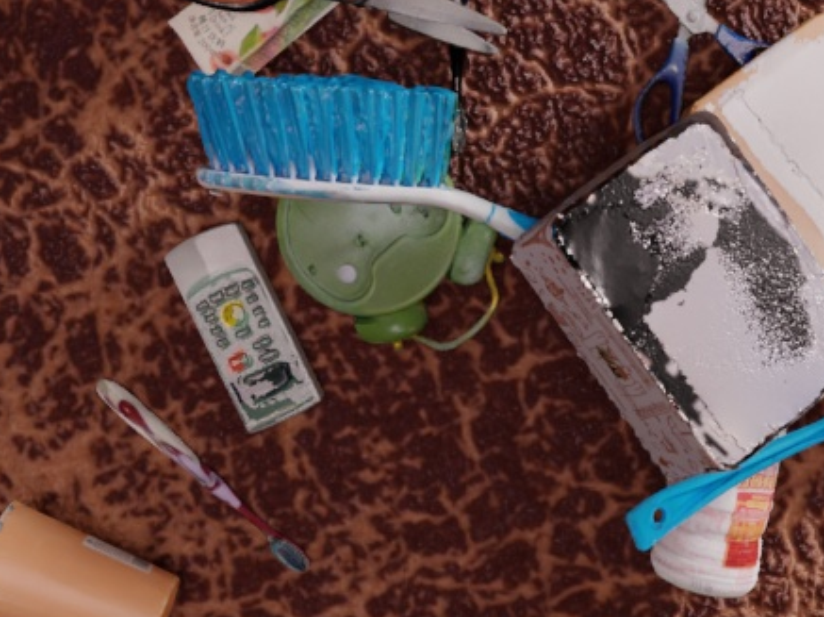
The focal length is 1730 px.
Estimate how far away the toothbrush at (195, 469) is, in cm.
115.1
